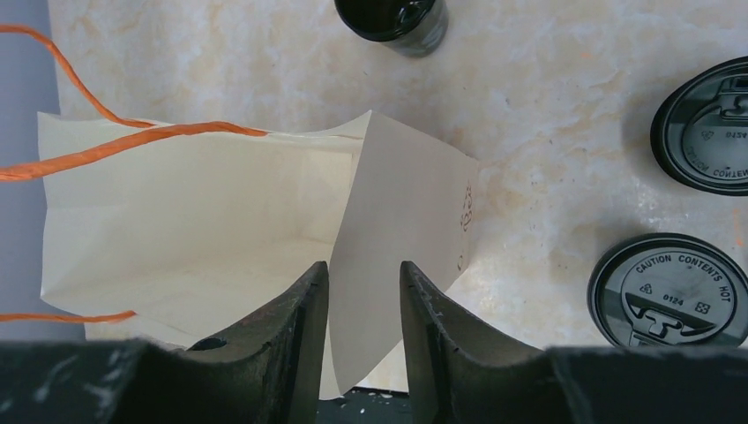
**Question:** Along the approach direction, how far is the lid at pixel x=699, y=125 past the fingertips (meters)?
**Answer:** 0.144 meters along the approach axis.

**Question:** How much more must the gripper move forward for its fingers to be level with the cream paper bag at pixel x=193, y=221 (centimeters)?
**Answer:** Around 11.6 centimeters forward.

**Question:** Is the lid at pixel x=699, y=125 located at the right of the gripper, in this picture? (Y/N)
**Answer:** Y

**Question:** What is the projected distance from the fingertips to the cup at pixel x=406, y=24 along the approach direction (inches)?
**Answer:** Close to 9.1 inches.

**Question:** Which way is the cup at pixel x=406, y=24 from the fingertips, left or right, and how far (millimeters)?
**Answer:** Should be 30 millimeters to the right.

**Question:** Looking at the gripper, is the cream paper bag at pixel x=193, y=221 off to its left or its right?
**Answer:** Left for the cream paper bag at pixel x=193, y=221.

